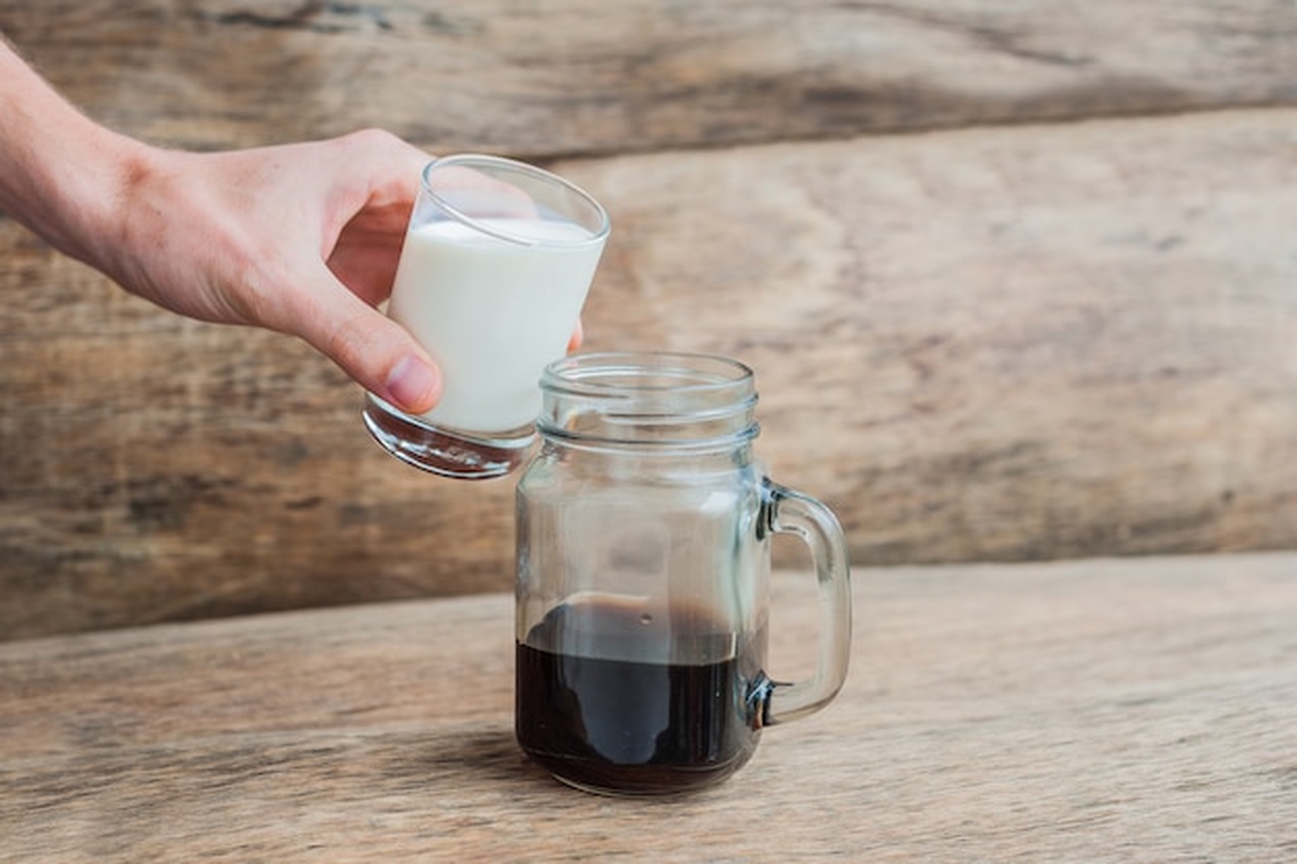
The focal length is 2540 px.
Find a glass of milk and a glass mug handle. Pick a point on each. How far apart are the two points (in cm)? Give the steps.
Glass of milk: at (490, 305), depth ≈ 76.0 cm
Glass mug handle: at (831, 606), depth ≈ 77.4 cm
Difference in the image plane ≈ 13.8 cm
Depth difference = 77.4 − 76.0 = 1.4 cm
Total distance = √(difference in the image plane² + depth difference²) = √(13.8² + 1.4²) = 13.9 cm
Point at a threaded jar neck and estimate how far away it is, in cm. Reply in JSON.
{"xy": [649, 402], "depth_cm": 76.4}
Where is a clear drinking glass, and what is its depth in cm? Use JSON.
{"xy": [657, 577], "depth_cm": 76.2}
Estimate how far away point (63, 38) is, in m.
1.036
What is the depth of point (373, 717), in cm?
86.0
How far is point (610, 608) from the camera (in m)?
0.763
